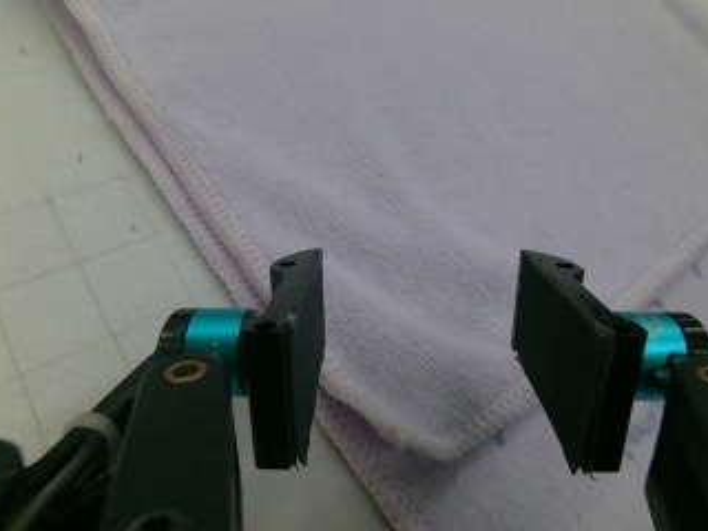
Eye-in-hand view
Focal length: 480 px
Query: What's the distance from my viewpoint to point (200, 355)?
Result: 7.3 cm
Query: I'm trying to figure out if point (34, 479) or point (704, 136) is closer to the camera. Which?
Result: point (34, 479)
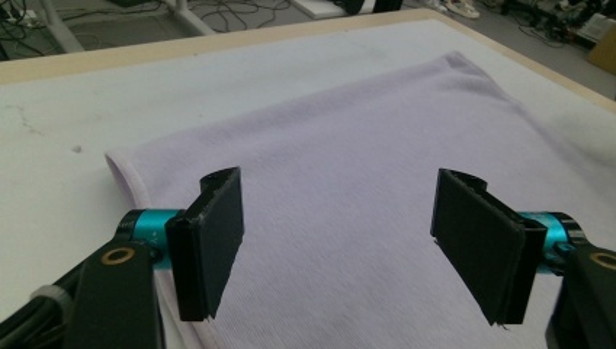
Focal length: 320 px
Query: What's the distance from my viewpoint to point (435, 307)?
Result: 17.1 cm
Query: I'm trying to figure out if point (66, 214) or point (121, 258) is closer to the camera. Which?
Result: point (121, 258)
